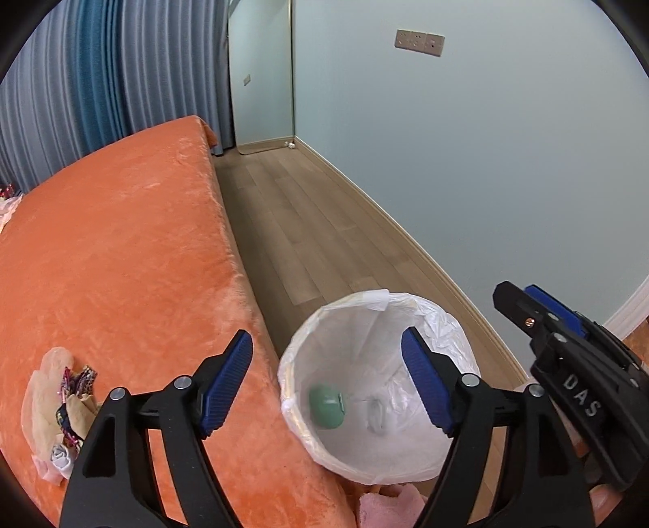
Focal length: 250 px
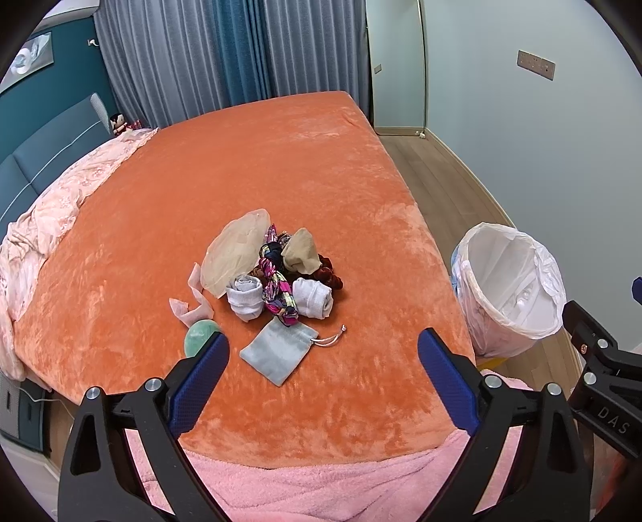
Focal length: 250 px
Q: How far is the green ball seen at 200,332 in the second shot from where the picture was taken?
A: Approximately 31.1 centimetres.
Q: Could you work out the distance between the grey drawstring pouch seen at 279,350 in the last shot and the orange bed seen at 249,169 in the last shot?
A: roughly 56.0 centimetres
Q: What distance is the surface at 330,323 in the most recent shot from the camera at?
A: That's 34.7 centimetres.
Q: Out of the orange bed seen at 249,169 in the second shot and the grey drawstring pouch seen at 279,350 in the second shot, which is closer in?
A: It looks like the grey drawstring pouch is nearer.
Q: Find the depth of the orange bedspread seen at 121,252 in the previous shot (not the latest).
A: 38.5 centimetres.
